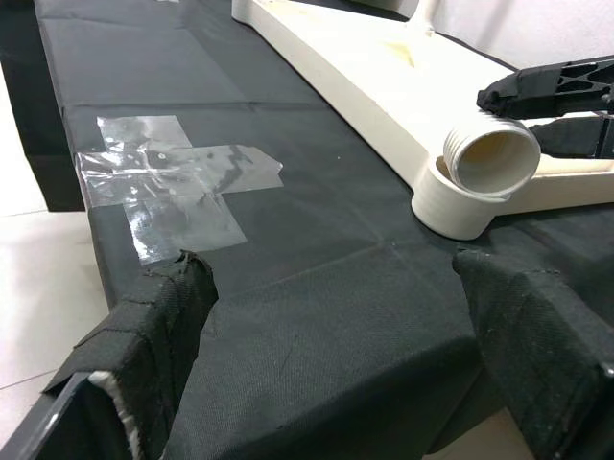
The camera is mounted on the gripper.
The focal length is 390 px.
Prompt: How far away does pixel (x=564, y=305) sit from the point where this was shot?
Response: Roughly 71 mm from the viewpoint.

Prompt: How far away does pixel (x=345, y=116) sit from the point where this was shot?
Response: Roughly 368 mm from the viewpoint.

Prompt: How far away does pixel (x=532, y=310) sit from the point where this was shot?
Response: Roughly 73 mm from the viewpoint.

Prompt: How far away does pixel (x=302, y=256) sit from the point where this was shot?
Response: Roughly 220 mm from the viewpoint.

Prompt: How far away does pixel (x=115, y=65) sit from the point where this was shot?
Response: Roughly 339 mm from the viewpoint.

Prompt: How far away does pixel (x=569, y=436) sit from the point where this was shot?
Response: Roughly 63 mm from the viewpoint.

